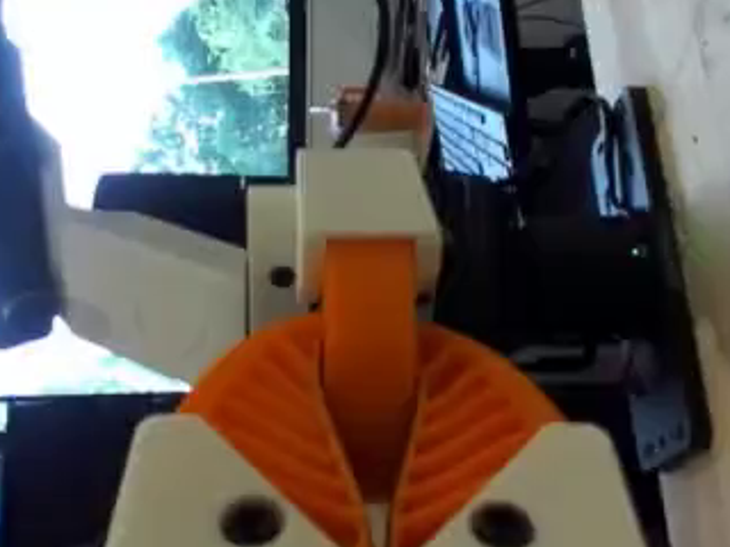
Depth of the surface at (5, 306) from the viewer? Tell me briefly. The range from the camera to the surface at (5, 306) is 335 mm.
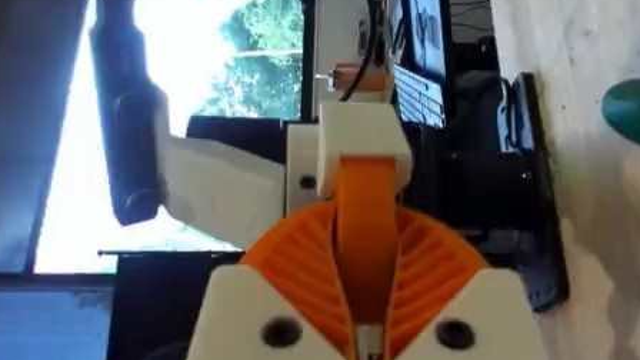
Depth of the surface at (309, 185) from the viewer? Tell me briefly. The range from the camera to the surface at (309, 185) is 295 mm.
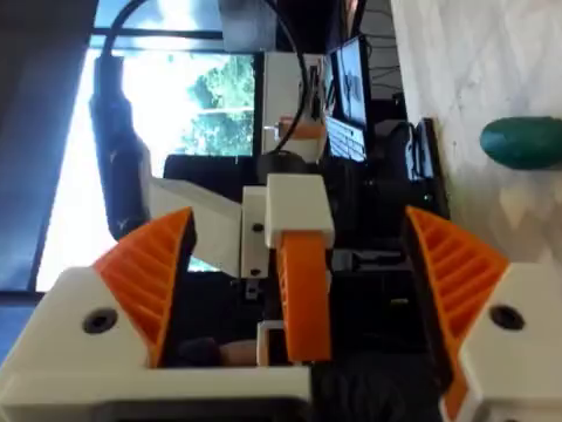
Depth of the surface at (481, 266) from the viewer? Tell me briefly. The range from the camera to the surface at (481, 266) is 125 mm.
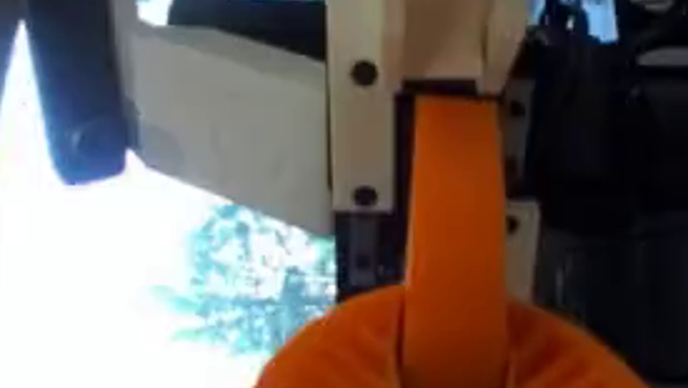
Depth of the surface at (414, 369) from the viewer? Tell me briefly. The range from the camera to the surface at (414, 369) is 143 mm.
